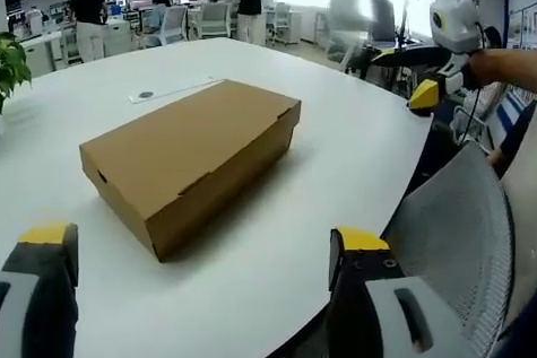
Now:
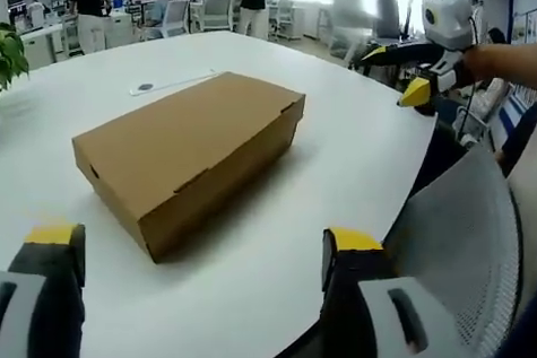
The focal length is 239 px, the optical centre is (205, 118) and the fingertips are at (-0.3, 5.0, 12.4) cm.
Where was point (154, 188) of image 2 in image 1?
[159, 191]
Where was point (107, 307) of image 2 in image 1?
[111, 306]
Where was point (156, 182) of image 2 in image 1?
[161, 186]
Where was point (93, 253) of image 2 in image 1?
[98, 253]
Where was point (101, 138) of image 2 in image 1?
[106, 144]
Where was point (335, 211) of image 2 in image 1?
[334, 212]
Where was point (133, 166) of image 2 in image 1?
[139, 171]
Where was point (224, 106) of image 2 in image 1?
[223, 113]
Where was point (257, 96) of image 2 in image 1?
[254, 103]
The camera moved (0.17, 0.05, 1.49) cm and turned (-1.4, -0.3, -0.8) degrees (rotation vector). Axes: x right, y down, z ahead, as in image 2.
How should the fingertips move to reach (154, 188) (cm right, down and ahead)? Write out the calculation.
Same point in image 1: (159, 191)
Lens distortion: small
Corrected for the turn = (159, 191) rotated by (1.4, 0.3, 0.8) degrees = (160, 184)
Parallax in x = 160 − 154 = 6 px, too small to triangulate
Depth by eye ≈ 19.7 cm
Right of the camera ≈ -4.4 cm
Down from the camera ≈ 6.0 cm
Offset = (right, down, depth) − fingertips = (-4.4, 6.0, 19.7) − (-0.3, 5.0, 12.4) = (-4.1, 1.0, 7.3) cm
If I closed now, would that point be between the fingertips? no
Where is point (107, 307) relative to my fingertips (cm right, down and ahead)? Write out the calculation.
Same point in image 1: (111, 306)
Lens distortion: too large to triangulate
Depth by eye ≈ 16.6 cm
Right of the camera ≈ -9.6 cm
Down from the camera ≈ 18.7 cm
Offset = (right, down, depth) − fingertips = (-9.6, 18.7, 16.6) − (-0.3, 5.0, 12.4) = (-9.3, 13.7, 4.2) cm
If I closed now, would that point be between the fingertips? no
